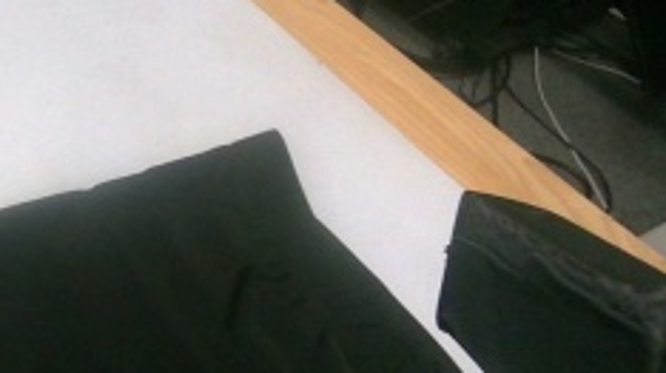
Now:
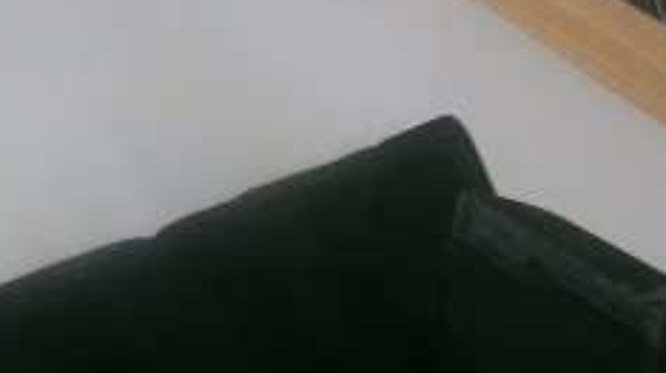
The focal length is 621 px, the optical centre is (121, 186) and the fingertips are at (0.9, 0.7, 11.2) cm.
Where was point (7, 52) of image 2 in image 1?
out of view
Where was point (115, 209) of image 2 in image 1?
[64, 175]
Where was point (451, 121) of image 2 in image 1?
[275, 133]
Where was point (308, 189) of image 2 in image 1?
[185, 168]
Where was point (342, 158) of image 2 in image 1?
[207, 151]
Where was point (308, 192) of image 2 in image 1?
[185, 170]
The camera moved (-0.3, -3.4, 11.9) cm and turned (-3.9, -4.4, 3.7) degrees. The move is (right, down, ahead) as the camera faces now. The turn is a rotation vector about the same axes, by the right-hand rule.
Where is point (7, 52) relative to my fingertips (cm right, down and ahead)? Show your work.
Same point in image 1: out of view, so can't triangulate
Estimated depth ~ 25.5 cm
Right of the camera = (x - centre x) * depth / focal length = (7 - 121) * 25.5 / 621 = -4.7 cm
Down from the camera = (y - centre y) * depth / focal length = (52 - 186) * 25.5 / 621 = -5.5 cm
From the fingertips = (right, down, depth) - fingertips = (-4.7, -5.5, 25.5) - (0.9, 0.7, 11.2) = (-5.6, -6.2, 14.3) cm
Between the fingers? no
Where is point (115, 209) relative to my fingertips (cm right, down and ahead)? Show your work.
Same point in image 1: (64, 175)
Lens distortion: small
Corrected for the turn = (64, 175) rotated by (3.9, 4.4, -3.7) degrees = (110, 135)
Parallax in y = 135 - 209 = -74 px
Pixels from centre = 135 - 186 = -51 px
Depth = (focal length * move down - pixels from centre * move ahead) / parallax = (621 * (-3.4) - (-51) * 11.9) / (-74) = (-2111.4 - (-606.9)) / (-74) = -1504.5 / (-74) = 20.3 cm
Right of the camera = (x - centre x) * depth / focal length = (115 - 121) * 20.3 / 621 = -0.2 cm
Down from the camera = (y - centre y) * depth / focal length = (209 - 186) * 20.3 / 621 = 0.8 cm
From the fingertips = (right, down, depth) - fingertips = (-0.2, 0.8, 20.3) - (0.9, 0.7, 11.2) = (-1.1, 0.1, 9.1) cm
Between the fingers? no
